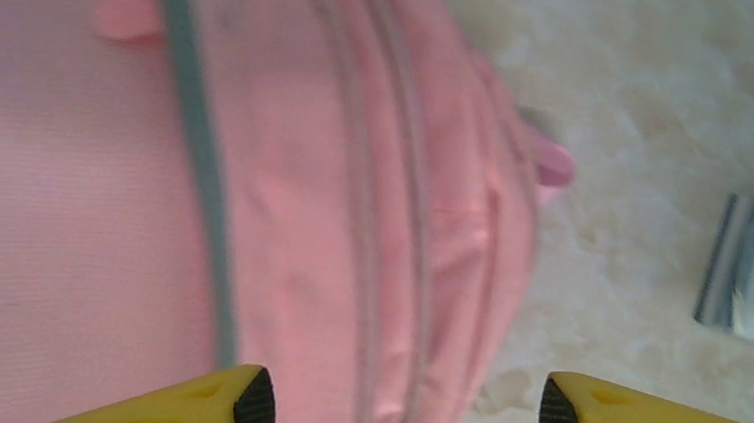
Question: To reach the bag at [270, 165] in this image, which way should the grey strip at [182, 37] go vertically?
Answer: down

Question: So, are my fingers currently right of the grey strip at [182, 37]?
Answer: yes

Question: quick check: the bag at [270, 165] to the left of gripper?
Answer: yes

